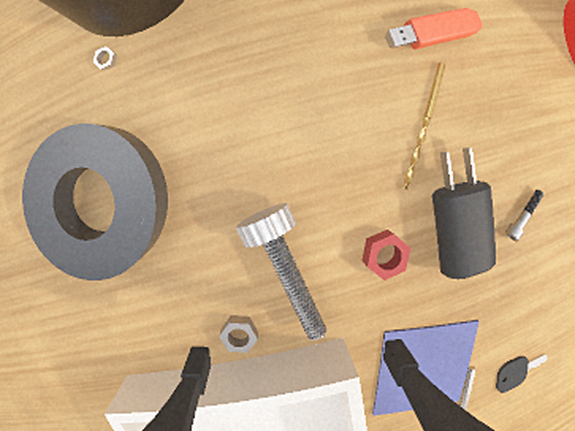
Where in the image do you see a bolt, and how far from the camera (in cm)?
[282, 262], 14.9 cm

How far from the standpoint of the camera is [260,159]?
15.6 cm

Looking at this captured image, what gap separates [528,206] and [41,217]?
0.243 metres

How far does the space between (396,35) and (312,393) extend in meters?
0.161

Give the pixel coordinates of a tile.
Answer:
[434,358]

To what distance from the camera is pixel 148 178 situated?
0.136 meters

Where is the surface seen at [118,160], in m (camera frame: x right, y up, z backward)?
(-0.069, 0.022, -0.134)

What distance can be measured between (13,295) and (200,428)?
134 millimetres

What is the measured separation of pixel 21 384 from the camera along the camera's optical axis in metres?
0.171

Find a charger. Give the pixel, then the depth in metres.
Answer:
(464, 222), 0.145 metres

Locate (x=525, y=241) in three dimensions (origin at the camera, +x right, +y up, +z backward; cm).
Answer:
(13.5, -1.5, -17.2)

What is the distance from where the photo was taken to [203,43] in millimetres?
145

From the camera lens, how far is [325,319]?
0.172 meters

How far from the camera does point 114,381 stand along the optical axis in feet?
0.567

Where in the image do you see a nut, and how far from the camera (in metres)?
[390,265], 0.163 metres

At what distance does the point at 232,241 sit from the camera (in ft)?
0.531

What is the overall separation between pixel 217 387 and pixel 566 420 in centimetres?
29.9

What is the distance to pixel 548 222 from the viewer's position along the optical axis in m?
0.171
